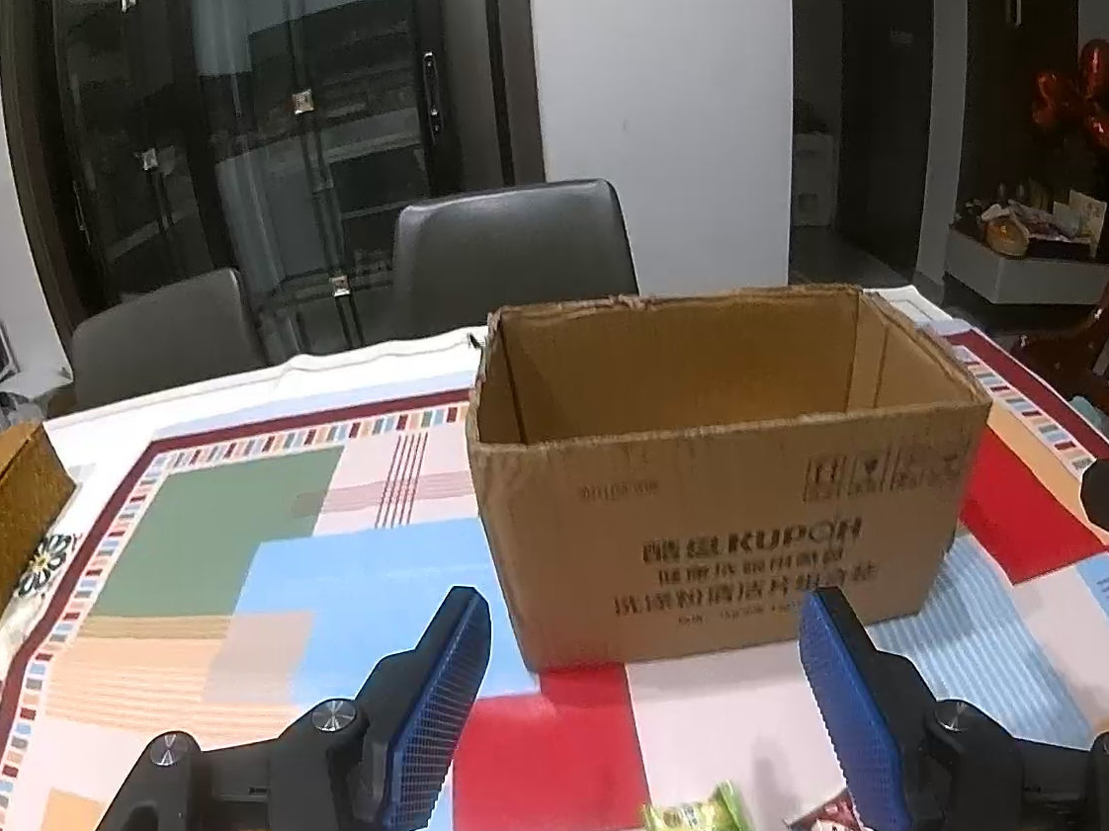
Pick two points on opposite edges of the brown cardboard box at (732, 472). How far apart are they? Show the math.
Physical size: about 20.0 cm
Edge pixels: (717, 296), (747, 644)
Apparent size = sqrt((747 - 717)^2 + (644 - 296)^2) = 349 px
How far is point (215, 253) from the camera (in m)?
1.28
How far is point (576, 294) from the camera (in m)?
0.92
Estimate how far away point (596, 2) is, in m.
1.06
